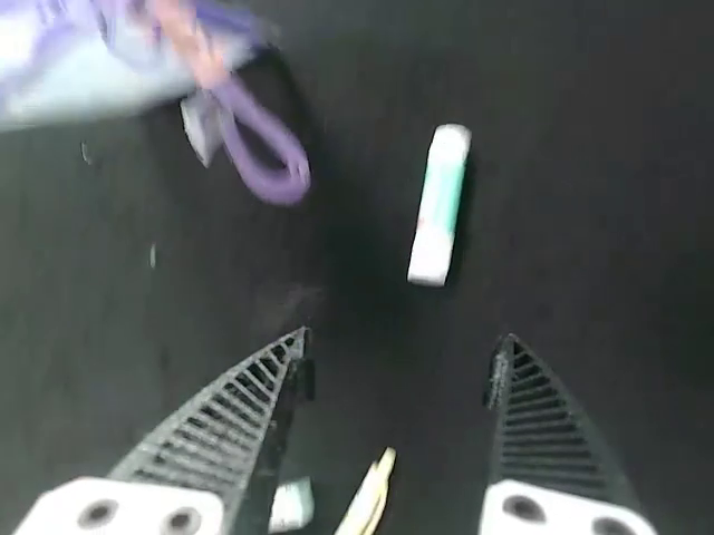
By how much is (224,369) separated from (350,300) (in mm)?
98

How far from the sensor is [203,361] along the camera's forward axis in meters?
0.339

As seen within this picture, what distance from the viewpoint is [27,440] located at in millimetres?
392

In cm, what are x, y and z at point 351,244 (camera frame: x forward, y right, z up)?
(31.2, 0.0, 1.1)

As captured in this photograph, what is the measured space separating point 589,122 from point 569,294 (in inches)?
3.72

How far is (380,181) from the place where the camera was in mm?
315

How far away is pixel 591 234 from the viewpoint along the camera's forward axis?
10.13 inches

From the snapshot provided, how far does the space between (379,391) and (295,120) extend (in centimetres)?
19.4

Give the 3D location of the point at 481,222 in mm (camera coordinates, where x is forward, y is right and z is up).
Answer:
(282, 72, 22)

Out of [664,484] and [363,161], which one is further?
[363,161]

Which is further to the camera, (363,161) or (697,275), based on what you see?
(363,161)

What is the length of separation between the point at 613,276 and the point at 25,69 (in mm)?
281

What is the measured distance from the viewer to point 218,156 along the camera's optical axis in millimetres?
378

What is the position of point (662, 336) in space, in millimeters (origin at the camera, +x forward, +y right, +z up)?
(235, 143, -34)

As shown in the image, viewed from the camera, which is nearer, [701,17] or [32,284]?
[701,17]

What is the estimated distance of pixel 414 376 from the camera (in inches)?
10.92

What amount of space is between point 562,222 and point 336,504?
19.4cm

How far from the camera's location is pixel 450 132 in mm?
297

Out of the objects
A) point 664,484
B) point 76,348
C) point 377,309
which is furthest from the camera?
point 76,348

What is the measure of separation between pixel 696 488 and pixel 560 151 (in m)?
0.172

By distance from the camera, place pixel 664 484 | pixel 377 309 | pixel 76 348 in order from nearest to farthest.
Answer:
1. pixel 664 484
2. pixel 377 309
3. pixel 76 348

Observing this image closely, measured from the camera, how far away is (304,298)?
317 millimetres

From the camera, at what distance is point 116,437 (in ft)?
1.165
